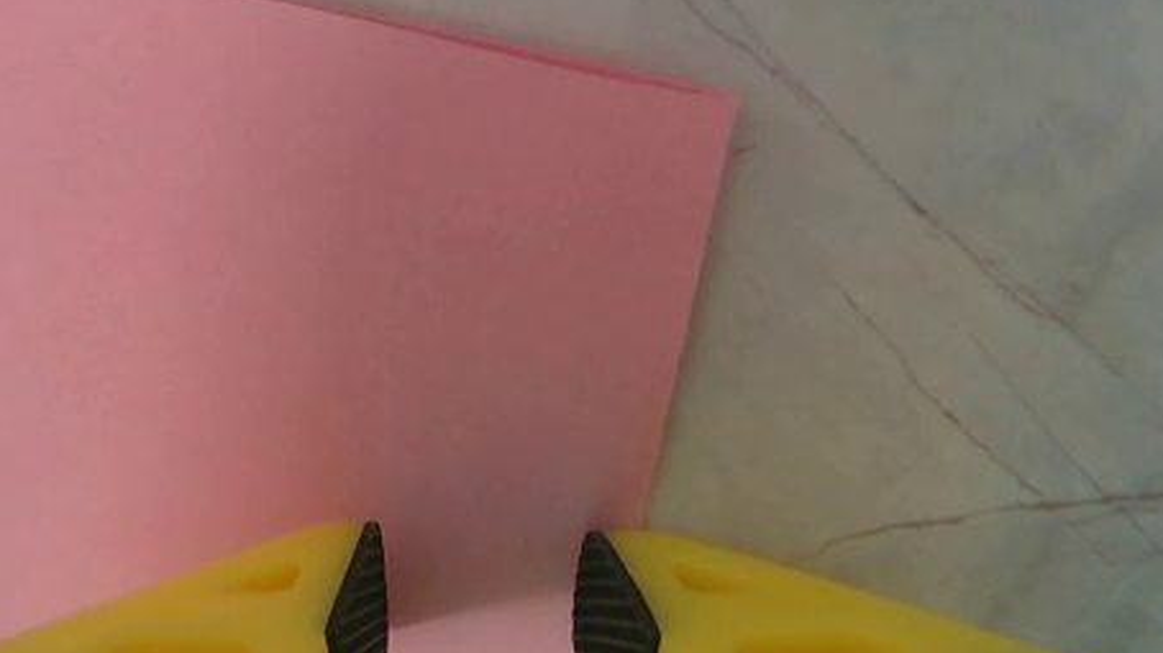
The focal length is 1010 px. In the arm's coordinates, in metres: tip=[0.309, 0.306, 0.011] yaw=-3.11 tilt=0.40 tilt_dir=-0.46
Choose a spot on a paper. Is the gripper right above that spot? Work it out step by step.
Paper: at (154, 293)
Where the gripper would land: (492, 568)
Error right in the image: about -0.033 m
Error up in the image: about 0.024 m
Image right, in the arm's axes = (cos(yaw), sin(yaw)) = (cos(-3.11), sin(-3.11)) = (-1.000, -0.032)
Image up, in the arm's axes = (-sin(yaw), cos(yaw)) = (0.032, -1.000)
Move = error right * image right + error up * image up = -0.033 * (-1.000, -0.032) + 0.024 * (0.032, -1.000) = (0.034, -0.023) m
Goal = tip + move = (0.309, 0.306) + (0.034, -0.023) = (0.343, 0.283) m
Length of the move = sqrt(0.034^2 + (-0.023)^2) = 0.041 m
Lined up (within 0.02 m)? 0.041 >= 0.02, so no
